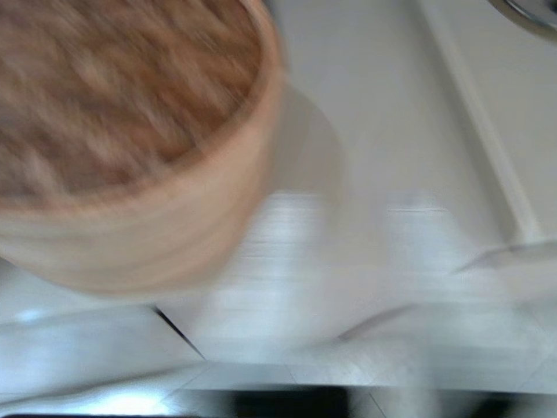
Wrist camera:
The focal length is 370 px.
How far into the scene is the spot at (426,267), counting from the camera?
Roughly 39.5 centimeters
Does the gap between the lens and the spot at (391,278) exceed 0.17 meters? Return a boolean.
True
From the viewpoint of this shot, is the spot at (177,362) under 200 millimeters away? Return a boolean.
False
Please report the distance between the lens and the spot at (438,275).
Roughly 39.3 centimeters
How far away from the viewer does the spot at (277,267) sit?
Roughly 38.5 centimeters
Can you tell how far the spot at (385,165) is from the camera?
Roughly 44.3 centimeters
